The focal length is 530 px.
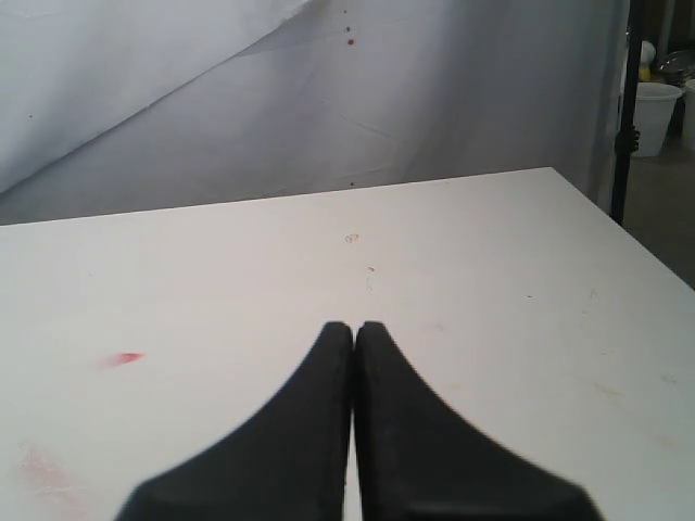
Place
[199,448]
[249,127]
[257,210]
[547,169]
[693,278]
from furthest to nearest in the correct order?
[693,278]
[249,127]
[547,169]
[257,210]
[199,448]

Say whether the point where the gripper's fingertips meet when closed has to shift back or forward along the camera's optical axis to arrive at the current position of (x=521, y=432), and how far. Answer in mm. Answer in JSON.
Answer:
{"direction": "forward", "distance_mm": 235}

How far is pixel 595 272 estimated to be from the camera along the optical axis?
51.0cm

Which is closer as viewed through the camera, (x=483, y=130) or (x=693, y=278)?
(x=483, y=130)

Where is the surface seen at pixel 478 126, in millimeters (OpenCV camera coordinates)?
(250, -213, 1019)

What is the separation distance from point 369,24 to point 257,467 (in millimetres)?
940

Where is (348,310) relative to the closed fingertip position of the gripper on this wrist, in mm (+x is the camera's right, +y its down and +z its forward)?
(0, 32, 362)

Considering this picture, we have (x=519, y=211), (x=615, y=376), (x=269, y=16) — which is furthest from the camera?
(x=269, y=16)

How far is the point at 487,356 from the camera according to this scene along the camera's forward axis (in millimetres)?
420

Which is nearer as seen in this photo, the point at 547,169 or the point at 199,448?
the point at 199,448

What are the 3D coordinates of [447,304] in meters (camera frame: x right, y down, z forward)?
(0.091, 0.059, 0.482)

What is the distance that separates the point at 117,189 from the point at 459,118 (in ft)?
2.123

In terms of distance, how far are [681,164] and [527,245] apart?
8.901 ft

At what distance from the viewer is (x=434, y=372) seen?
40.9 cm

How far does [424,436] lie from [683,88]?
3737 millimetres

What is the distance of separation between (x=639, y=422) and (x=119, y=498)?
1.098 feet

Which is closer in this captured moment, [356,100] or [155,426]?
[155,426]

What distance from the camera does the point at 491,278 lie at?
513 millimetres

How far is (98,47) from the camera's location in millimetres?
866

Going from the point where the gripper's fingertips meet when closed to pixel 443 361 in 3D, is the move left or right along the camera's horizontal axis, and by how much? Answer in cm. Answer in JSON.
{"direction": "right", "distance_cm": 7.4}

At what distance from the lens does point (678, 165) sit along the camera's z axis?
2.760 m

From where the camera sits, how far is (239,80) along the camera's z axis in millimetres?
925

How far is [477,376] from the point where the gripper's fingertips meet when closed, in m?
0.306

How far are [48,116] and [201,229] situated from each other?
45.9cm

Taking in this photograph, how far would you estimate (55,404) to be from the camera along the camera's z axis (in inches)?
15.98

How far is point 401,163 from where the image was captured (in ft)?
3.397

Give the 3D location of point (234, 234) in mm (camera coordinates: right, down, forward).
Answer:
(-132, -4, 626)
